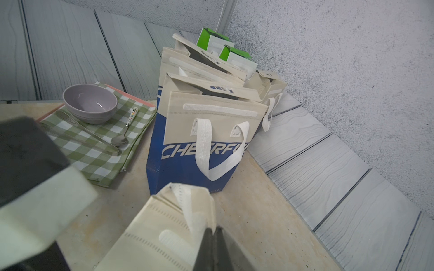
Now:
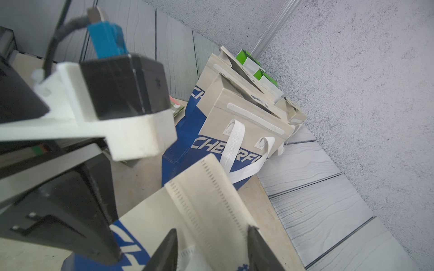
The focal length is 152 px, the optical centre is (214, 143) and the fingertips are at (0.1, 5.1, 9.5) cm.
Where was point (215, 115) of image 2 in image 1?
[174, 120]
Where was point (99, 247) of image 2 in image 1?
out of view
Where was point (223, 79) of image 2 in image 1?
[172, 79]
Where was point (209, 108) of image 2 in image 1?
[166, 115]
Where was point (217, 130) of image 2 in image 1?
[183, 134]
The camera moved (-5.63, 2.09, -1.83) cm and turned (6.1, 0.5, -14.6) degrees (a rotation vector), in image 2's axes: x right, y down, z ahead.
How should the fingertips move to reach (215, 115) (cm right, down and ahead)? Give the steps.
Same point in image 1: (174, 120)
Lens distortion: small
With the camera's turn undone = (174, 120) rotated by (-6.1, -0.5, 14.6) degrees = (178, 127)
Disparity in x = 178 − 215 = -37 px
Pixels from centre = 178 − 214 = -36 px
Depth = (focal length × move right − pixels from centre × move ahead) ÷ disparity = (152 × (-5.63) − (-36) × (-1.83)) ÷ (-37) = (-855.76 − 65.88) ÷ (-37) = -921.64 ÷ (-37) = 24.9 cm
Right of the camera ≈ 0.3 cm
Down from the camera ≈ -4.4 cm
From the fingertips = (right, down, depth) − fingertips = (0.3, -4.4, 24.9) − (0.1, 5.1, 9.5) = (0.2, -9.5, 15.4) cm
Is that point where the fingertips would close? no
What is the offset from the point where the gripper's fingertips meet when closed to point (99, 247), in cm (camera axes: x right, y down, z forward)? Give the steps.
Same point in image 1: out of view, so can't triangulate
Depth ≈ 11.4 cm
Right of the camera ≈ -8.6 cm
Down from the camera ≈ 7.3 cm
From the fingertips = (right, down, depth) − fingertips = (-8.6, 7.3, 11.4) − (0.1, 5.1, 9.5) = (-8.7, 2.2, 1.9) cm
Is that point where the fingertips would close? no
